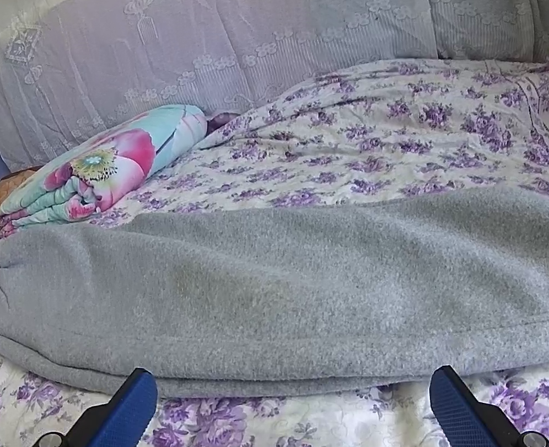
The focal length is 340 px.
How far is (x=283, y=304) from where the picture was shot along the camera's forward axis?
0.19 metres

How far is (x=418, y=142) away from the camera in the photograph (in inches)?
20.01

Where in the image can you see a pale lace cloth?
[237, 8]

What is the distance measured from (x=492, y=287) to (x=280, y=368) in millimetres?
134

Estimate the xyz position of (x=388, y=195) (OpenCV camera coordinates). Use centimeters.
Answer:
(13.0, -3.5, 37.6)

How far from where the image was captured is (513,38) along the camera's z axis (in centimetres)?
54.1

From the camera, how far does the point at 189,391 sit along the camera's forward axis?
16.3cm

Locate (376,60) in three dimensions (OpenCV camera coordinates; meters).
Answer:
(0.212, -0.362, 0.659)

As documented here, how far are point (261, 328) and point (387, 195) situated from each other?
25.2 centimetres

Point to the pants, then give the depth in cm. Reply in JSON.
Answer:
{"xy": [293, 286], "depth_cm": 20.3}

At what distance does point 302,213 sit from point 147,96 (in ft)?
2.50

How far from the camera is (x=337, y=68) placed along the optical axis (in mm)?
692

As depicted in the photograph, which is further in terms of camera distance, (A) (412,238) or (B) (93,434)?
(A) (412,238)

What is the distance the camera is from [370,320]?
177mm

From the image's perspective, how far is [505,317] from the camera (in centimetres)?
14.5

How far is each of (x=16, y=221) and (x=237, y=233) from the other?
0.65 metres

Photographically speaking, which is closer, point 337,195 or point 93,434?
point 93,434

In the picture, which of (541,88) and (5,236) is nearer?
(541,88)

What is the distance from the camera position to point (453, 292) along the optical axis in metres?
0.18
